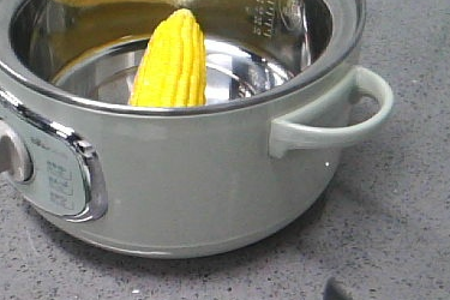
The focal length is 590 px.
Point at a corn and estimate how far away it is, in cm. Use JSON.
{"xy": [171, 77], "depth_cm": 38.9}
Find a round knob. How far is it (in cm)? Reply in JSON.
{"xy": [5, 151], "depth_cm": 35.1}
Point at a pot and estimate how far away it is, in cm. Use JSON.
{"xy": [197, 181], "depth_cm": 32.2}
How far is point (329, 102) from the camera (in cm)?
32.2
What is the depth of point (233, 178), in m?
0.325
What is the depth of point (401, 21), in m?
0.603
